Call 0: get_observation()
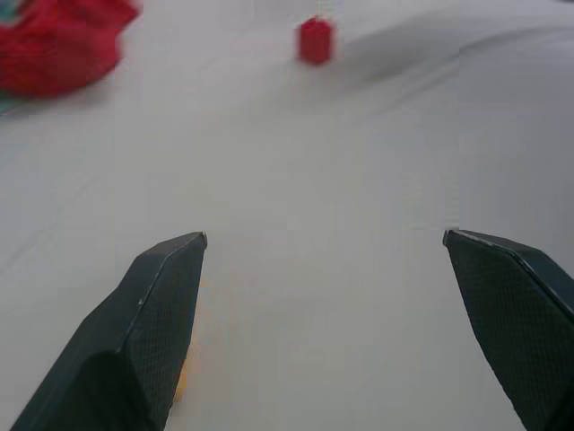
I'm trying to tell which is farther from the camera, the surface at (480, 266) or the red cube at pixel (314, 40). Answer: Looks like the red cube at pixel (314, 40).
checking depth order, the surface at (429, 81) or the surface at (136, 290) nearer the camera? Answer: Should be the surface at (136, 290).
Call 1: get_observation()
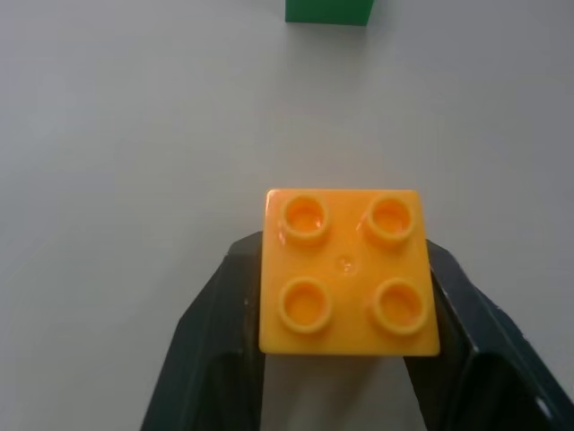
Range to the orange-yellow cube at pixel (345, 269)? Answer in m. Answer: Looks like 0.070 m.
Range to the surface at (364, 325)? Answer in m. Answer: Close to 0.067 m.
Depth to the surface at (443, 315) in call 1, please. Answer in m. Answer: Its depth is about 0.066 m.
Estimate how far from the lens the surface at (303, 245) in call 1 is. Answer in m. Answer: The depth is 0.072 m.
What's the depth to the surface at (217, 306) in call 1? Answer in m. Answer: Close to 0.065 m.
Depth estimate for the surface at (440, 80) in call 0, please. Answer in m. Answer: I'd say 0.375 m.
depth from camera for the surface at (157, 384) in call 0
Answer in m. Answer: The depth is 0.066 m.
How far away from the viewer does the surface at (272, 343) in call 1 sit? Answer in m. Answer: I'd estimate 0.066 m.
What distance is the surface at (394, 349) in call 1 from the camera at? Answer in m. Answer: Maybe 0.065 m.
